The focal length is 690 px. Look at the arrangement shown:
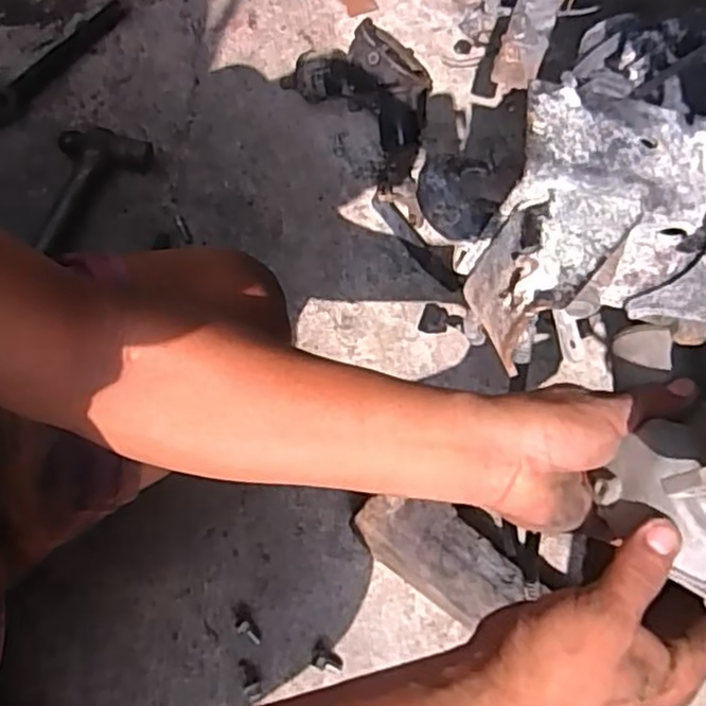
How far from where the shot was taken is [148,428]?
1.248ft

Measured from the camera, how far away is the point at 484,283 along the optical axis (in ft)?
1.27

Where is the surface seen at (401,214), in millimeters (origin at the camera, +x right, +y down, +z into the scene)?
(56, -175, 857)

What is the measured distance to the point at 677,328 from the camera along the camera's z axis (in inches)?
16.58

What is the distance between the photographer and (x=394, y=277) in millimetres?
842

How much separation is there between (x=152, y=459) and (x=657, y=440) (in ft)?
0.91

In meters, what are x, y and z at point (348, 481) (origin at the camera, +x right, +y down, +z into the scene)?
(-0.006, 0.071, 0.409)

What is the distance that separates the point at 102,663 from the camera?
0.68 m

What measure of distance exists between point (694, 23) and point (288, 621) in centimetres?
63.2

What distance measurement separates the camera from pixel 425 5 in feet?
3.24

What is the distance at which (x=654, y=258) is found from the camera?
39.3 cm

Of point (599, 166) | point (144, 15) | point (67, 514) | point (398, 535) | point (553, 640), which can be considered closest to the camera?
point (599, 166)

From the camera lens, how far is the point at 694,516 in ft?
1.29

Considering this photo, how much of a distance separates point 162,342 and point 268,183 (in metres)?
0.50

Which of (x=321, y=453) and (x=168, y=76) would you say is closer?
(x=321, y=453)

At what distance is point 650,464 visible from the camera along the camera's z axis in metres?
0.41

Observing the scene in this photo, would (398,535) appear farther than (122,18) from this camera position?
No

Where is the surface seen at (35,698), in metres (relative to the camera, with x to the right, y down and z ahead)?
(-0.298, 0.317, 0.652)

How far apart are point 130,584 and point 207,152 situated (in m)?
0.51

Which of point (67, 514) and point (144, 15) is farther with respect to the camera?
point (144, 15)

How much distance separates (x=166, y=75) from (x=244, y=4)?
5.91 inches

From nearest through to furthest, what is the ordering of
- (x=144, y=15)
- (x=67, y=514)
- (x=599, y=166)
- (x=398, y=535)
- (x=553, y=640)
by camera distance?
(x=599, y=166) → (x=553, y=640) → (x=67, y=514) → (x=398, y=535) → (x=144, y=15)

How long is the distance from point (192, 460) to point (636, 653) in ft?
0.80
